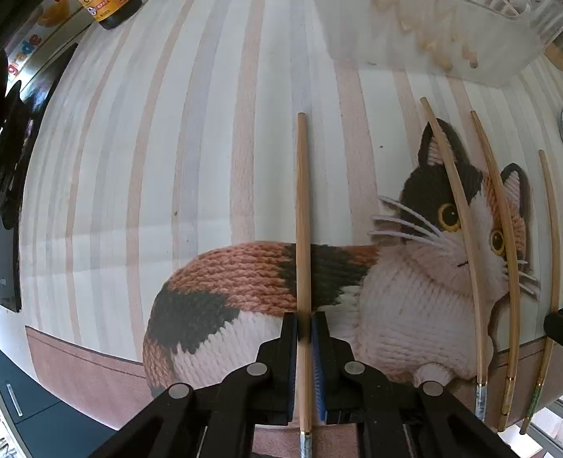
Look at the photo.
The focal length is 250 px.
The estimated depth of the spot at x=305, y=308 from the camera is 12.1 cm.
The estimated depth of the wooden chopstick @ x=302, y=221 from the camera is 12.8 cm.
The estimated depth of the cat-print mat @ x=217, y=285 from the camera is 13.2 cm.
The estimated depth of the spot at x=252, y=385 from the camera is 6.3 cm.
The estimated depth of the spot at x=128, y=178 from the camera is 15.0 cm.
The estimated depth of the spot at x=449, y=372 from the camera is 10.6 cm.
